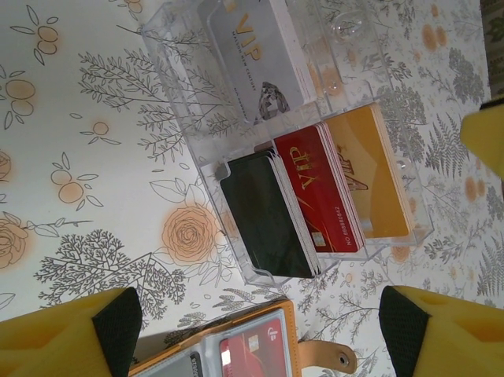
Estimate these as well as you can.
For alignment with the holder @ (288, 331), how should the TCP move sideways and vertically in the tool frame in centimetres? Round it.
Answer: That's 2 centimeters right and 14 centimeters down.
Report the distance the holder @ (288, 331) lies ahead of the fingertips along the gripper's heading. In centimetres, please. Round it.
Answer: I'd say 10 centimeters.
Given the gripper's current pointing direction, how far ahead of the fingertips is the pale card @ (256, 55) in centimetres? Round it.
Answer: 13 centimeters more.
How far must I push the gripper forward so the fingertips line up with the red card @ (247, 349) in centimetres? Round it.
Answer: 8 centimeters or so.
How much do I need to move up or down, in my own frame, to center the gripper on the pale card @ (256, 55) in centimetres? Round it.
Answer: Go 6 centimeters up.
